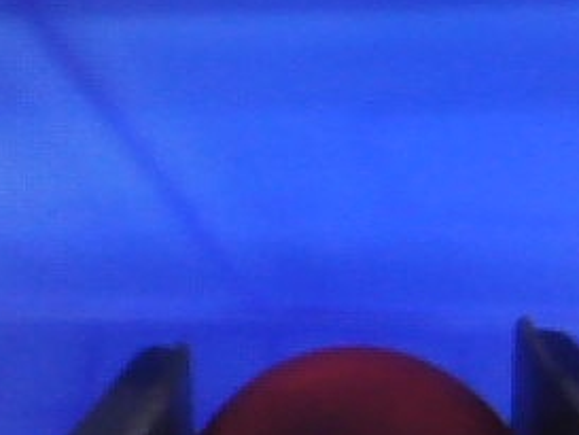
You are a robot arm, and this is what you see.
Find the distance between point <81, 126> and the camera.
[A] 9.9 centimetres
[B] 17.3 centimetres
B
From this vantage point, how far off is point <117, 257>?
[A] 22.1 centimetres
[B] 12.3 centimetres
A
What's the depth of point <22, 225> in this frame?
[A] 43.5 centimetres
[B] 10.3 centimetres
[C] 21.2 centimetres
C
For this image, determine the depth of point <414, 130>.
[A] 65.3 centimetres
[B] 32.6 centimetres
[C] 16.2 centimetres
C
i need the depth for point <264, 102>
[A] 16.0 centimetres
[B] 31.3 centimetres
A
